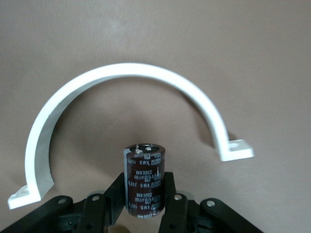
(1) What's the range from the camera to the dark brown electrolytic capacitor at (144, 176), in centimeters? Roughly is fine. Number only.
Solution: 13
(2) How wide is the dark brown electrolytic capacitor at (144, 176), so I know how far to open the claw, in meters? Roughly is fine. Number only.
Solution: 0.03
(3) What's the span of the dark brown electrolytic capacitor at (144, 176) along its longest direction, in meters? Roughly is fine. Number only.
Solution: 0.05
